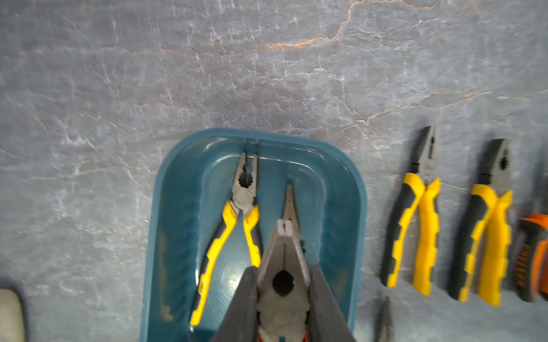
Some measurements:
* **camera range to the spot at pixel 186,70 (m):** 0.207
* **depth reading for the storage box at 177,222 (m):** 0.170
* **measured distance the storage box at 177,222 to the spot at pixel 420,147 (m):** 0.258
* **further back: the spot at pixel 290,228 or the spot at pixel 201,101:** spot at pixel 201,101
* **the spot at pixel 127,214 z-depth (m):** 0.209
